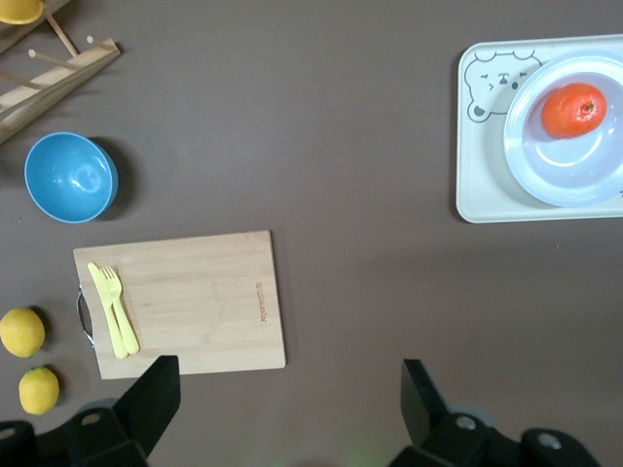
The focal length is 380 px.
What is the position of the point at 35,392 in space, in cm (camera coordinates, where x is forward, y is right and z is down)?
(64.1, -47.8, 26.6)

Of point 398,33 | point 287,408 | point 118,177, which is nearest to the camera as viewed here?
point 398,33

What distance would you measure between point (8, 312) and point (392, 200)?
694 mm

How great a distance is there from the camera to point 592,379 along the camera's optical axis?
64.4 centimetres

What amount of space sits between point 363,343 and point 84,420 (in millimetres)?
581

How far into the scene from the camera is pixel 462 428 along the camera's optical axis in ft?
0.335

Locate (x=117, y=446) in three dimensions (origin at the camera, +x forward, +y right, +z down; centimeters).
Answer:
(8.8, -4.6, 4.9)

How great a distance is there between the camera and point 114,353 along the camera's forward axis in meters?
0.653

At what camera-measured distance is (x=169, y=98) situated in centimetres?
58.6

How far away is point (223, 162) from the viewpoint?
601 mm

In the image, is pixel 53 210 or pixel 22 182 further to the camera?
pixel 22 182

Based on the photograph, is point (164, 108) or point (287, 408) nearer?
point (164, 108)

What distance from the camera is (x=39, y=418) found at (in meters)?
0.696

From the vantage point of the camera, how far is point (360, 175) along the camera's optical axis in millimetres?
598

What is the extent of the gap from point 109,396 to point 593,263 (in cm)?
86.7

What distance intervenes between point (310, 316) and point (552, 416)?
46.5cm

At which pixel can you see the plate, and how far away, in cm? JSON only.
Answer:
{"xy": [561, 171], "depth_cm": 58.4}

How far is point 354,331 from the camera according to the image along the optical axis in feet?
2.115
